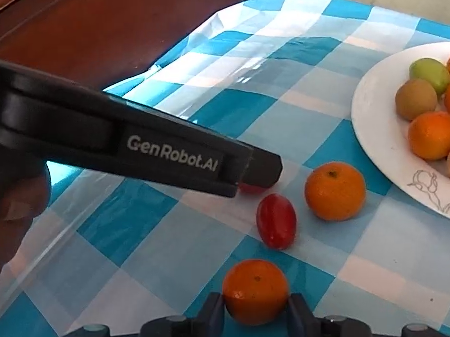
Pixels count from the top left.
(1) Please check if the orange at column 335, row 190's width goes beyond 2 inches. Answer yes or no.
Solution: no
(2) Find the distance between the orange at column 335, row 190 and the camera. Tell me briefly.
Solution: Around 7.2 inches.
